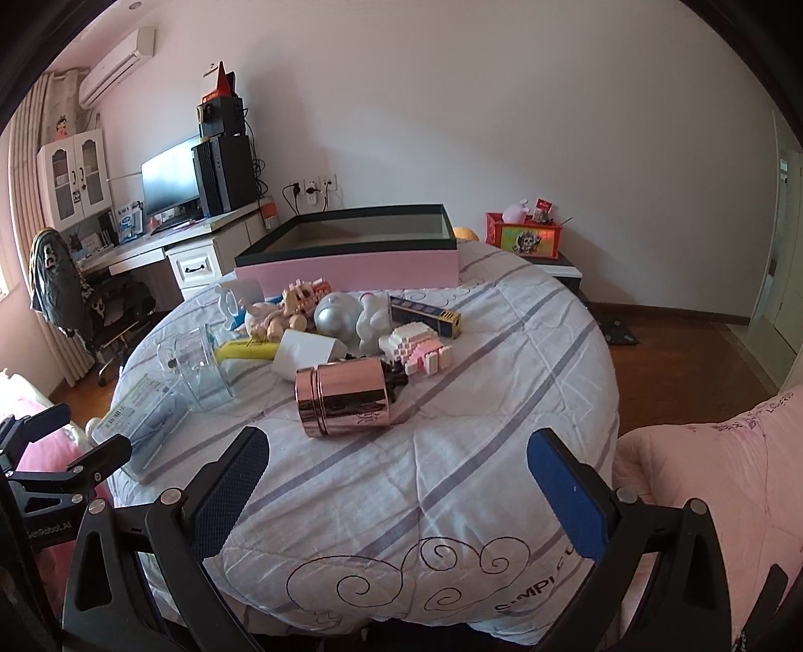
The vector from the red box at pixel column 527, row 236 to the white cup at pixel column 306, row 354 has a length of 1.255 m.
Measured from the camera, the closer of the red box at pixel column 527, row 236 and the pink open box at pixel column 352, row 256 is the pink open box.
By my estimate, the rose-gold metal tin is 0.168 m from the camera.
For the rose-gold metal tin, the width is 0.051 m.
